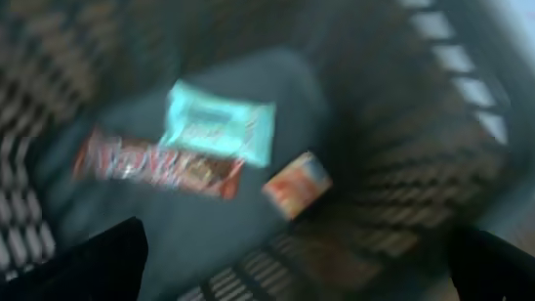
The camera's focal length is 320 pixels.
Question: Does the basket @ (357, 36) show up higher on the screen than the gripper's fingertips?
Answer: yes

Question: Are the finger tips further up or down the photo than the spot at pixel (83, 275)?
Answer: up

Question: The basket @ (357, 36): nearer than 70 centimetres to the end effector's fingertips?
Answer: yes

